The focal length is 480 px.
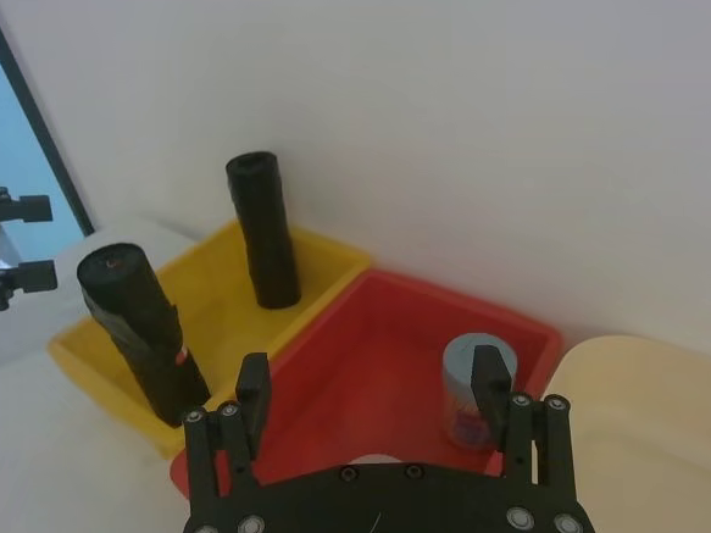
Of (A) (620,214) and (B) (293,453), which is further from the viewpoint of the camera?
(B) (293,453)

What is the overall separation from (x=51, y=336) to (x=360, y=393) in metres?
0.331

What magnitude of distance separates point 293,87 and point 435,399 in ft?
0.944

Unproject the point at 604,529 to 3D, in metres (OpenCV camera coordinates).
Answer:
(0.164, 0.173, 0.310)

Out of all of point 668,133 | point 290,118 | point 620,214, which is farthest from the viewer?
point 290,118

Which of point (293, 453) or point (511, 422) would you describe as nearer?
point (511, 422)

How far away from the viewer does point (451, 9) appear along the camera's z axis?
298 millimetres

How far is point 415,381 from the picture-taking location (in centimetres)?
41.2

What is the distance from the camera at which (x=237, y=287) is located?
0.526 metres

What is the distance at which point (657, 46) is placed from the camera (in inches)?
9.71

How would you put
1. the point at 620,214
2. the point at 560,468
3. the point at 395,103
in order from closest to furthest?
the point at 560,468
the point at 620,214
the point at 395,103

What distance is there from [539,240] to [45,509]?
1.372 ft

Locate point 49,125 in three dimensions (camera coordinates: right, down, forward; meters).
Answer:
(-0.480, -0.222, 0.744)

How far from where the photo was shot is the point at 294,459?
0.365 m

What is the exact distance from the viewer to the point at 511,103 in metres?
0.307

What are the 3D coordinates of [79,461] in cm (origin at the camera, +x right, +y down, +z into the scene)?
(-22.2, 15.7, 37.8)

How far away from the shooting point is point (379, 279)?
0.428m

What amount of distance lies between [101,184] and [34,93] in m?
0.157

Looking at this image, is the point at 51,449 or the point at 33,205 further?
the point at 51,449

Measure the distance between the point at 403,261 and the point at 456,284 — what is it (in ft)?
0.177

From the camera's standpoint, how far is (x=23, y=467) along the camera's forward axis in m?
0.378

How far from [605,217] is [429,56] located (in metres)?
0.157

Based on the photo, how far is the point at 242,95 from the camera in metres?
0.446
